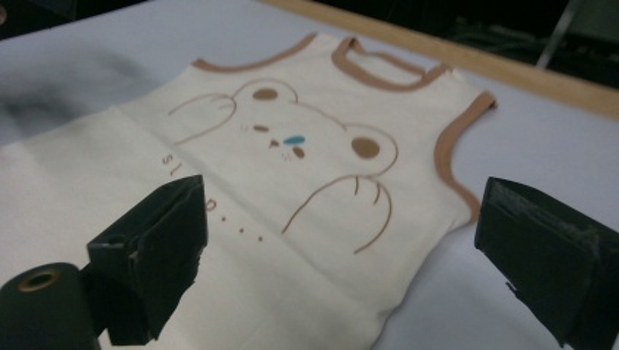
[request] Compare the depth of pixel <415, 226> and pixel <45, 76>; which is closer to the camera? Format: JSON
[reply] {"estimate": "pixel <415, 226>"}
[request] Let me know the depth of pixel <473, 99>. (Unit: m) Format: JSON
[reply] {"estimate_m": 0.267}
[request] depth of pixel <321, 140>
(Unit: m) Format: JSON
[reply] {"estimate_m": 0.241}
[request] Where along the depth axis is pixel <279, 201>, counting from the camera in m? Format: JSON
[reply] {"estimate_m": 0.200}
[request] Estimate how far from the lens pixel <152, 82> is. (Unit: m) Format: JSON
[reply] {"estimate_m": 0.313}
